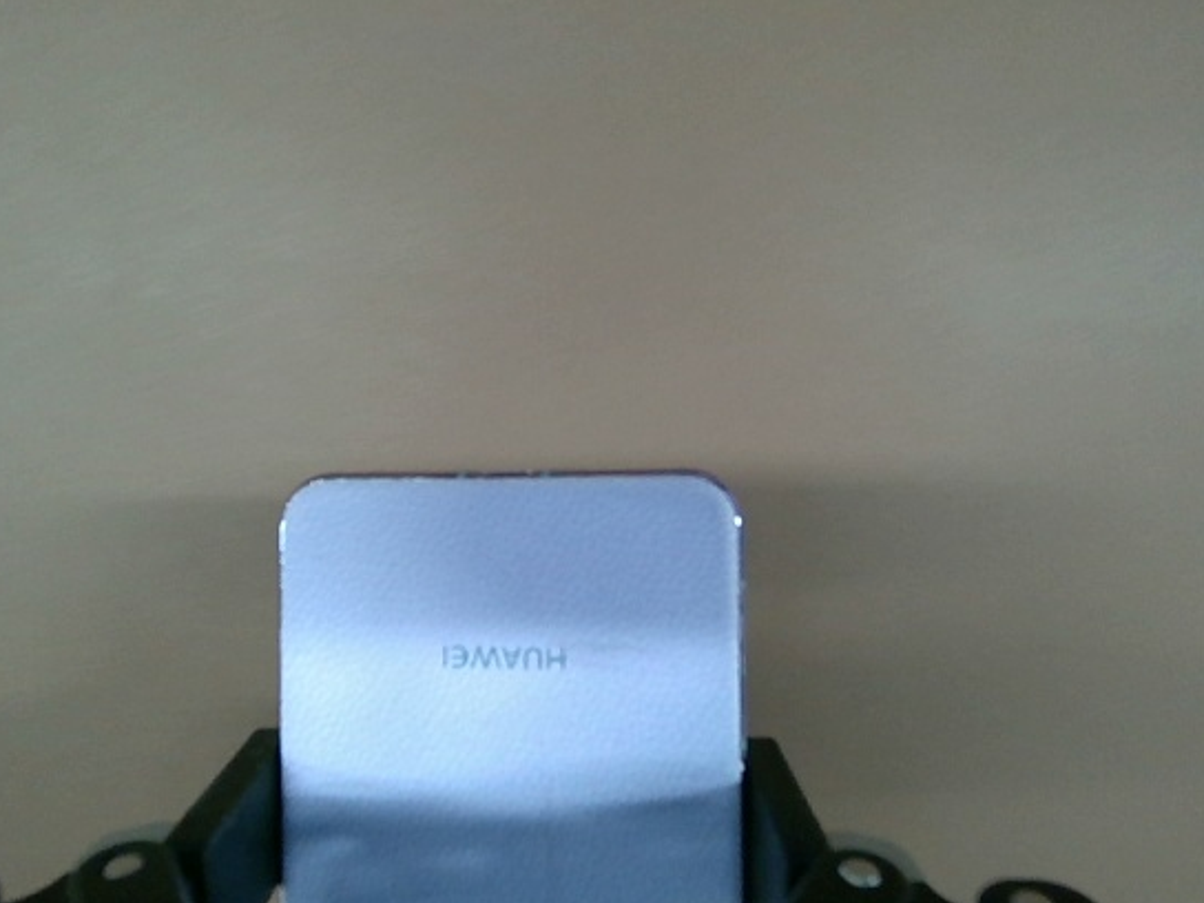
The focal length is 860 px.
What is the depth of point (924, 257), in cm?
23.8
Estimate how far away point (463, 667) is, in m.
0.137
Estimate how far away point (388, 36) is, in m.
0.213
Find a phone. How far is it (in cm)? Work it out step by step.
Location: (514, 649)
Edges: (282, 728), (742, 728)
Span in pixels = 742 - 282 = 460 px
Real span ≈ 7.4 cm
Distance = focal length · real span / span in pixels = 860 · 7.4 / 460 = 13.8 cm
